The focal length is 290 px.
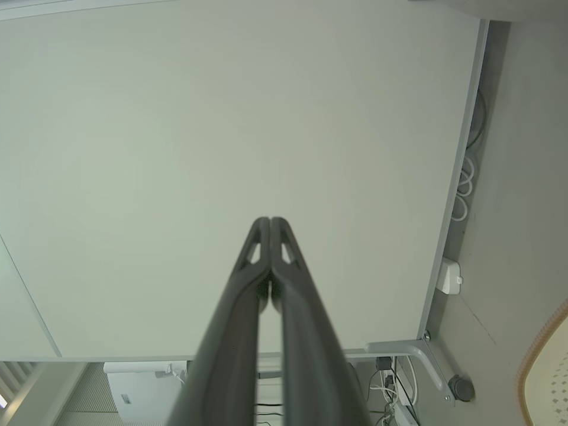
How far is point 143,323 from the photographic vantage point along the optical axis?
0.855 m

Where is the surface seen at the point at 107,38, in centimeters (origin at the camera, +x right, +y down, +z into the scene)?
(-34.3, -33.8, 53.2)

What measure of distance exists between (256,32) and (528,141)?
572 millimetres

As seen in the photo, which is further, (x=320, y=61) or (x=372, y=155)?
(x=372, y=155)

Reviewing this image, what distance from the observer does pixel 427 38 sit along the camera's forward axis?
566 millimetres

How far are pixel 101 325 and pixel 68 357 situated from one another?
196 mm

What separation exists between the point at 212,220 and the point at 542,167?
69.4 centimetres

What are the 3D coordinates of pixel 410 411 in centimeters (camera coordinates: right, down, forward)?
(51.7, 81.0, 117.6)

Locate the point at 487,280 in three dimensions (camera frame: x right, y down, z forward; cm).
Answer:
(49.5, 16.3, 71.0)

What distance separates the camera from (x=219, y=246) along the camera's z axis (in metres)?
0.749

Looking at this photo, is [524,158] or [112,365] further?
[112,365]

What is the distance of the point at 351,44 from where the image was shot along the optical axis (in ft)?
1.848

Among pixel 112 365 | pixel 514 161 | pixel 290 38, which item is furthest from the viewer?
pixel 112 365

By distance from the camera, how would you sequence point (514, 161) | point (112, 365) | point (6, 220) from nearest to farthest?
point (514, 161) < point (6, 220) < point (112, 365)

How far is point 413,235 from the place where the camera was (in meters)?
0.764

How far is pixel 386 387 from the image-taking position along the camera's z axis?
4.430 feet

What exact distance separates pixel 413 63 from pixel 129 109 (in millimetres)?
595

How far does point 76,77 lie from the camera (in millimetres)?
557

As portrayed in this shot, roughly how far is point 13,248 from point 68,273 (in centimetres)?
15.3

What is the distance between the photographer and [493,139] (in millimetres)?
663

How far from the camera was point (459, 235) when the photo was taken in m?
0.817

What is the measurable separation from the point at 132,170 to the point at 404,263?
2.408 feet

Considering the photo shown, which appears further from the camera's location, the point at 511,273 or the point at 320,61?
the point at 511,273
